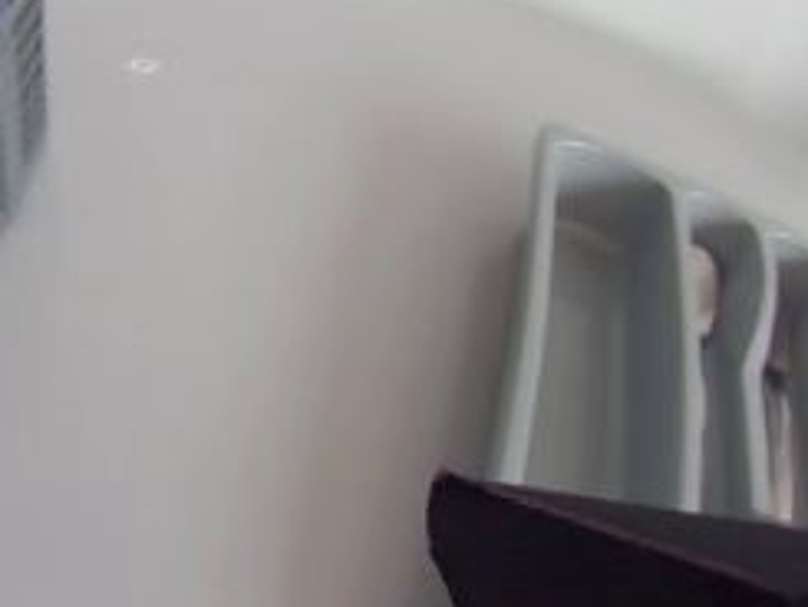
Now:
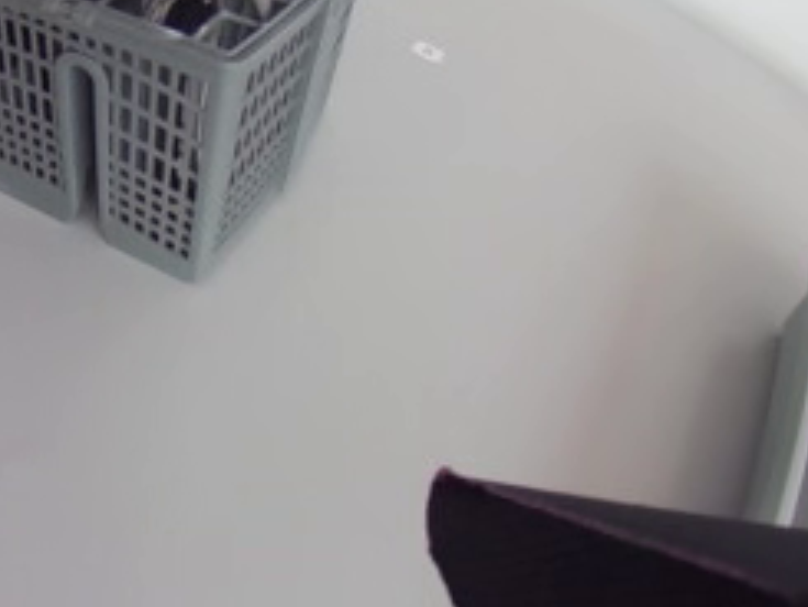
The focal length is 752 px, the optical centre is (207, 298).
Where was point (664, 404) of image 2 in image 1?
[406, 316]
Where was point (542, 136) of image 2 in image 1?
[257, 114]
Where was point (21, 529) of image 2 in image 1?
out of view
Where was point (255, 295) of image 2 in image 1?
[2, 308]
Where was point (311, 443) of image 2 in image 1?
[67, 420]
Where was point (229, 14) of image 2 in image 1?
out of view
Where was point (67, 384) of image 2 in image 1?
out of view
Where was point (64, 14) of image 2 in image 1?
out of view
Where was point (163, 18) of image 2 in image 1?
out of view
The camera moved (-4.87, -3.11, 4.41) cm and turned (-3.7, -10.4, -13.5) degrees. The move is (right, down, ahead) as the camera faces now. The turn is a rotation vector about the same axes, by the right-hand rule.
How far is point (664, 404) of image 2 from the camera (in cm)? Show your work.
In image 1: (406, 316)
Lens distortion: too large to triangulate
Estimated depth ≈ 29.5 cm
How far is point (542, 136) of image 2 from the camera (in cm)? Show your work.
In image 1: (257, 114)
Lens distortion: too large to triangulate
Estimated depth ≈ 38.8 cm
